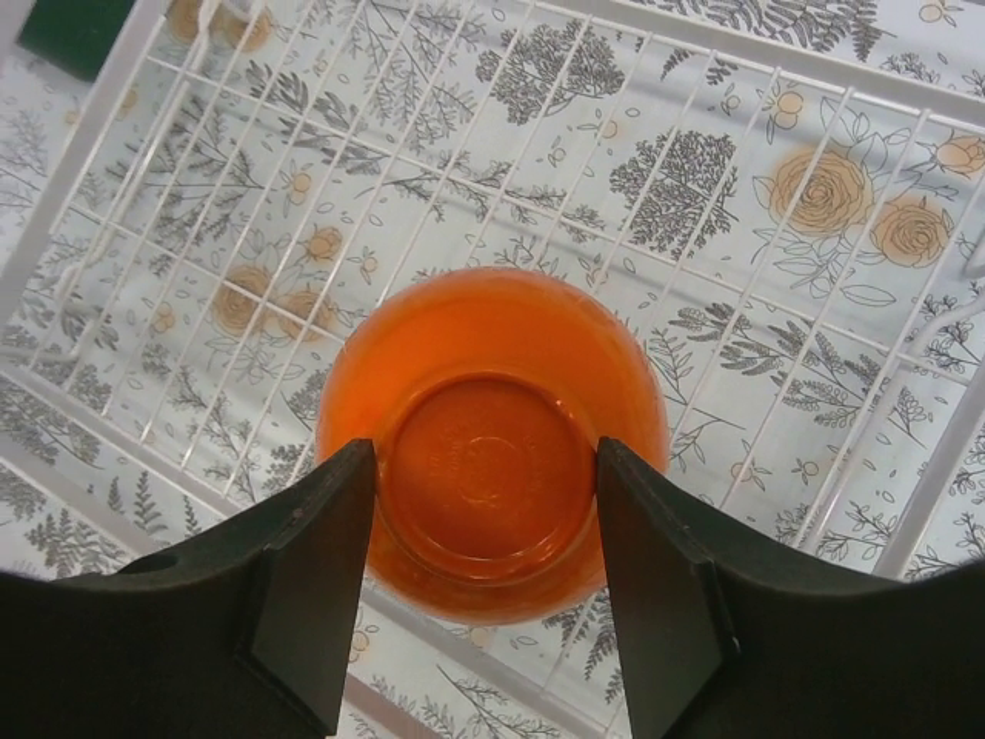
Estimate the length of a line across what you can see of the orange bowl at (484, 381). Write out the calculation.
Real size ≈ 9.6 cm
Edges: (424, 283), (571, 602)
Size in the image = √((571 - 424)² + (602 - 283)²) = 351 px
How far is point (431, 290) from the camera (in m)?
0.172
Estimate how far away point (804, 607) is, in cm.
4.9
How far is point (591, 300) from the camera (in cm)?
18.2
